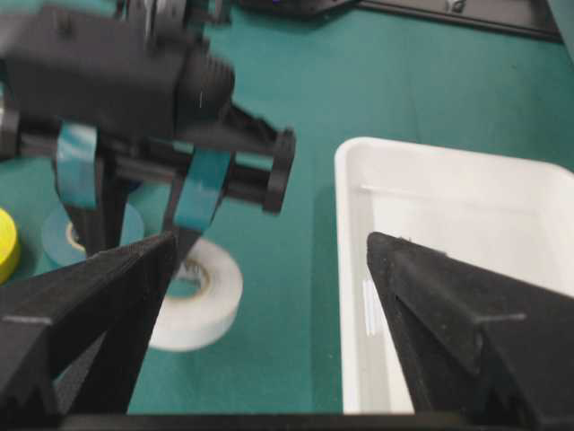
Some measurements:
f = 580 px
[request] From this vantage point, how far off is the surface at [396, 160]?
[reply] The range from the camera to the surface at [396, 160] is 0.488 m.
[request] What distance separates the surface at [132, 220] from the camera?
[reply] The depth of the surface at [132, 220] is 0.423 m.
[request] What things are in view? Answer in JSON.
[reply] ["white tray", "white tape roll", "teal tape roll", "yellow tape roll", "black jointed object with teal bands", "black gripper fingers", "green table"]
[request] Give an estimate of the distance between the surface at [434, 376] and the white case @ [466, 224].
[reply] The distance of the surface at [434, 376] from the white case @ [466, 224] is about 0.399 m.
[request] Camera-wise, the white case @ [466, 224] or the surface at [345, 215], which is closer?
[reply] Of the surface at [345, 215] and the white case @ [466, 224], the one nearer the lens is the surface at [345, 215].
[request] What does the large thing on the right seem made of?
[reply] White plastic
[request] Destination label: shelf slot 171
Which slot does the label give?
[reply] The label gives slot 171.
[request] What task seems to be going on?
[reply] Handling rolls of tape
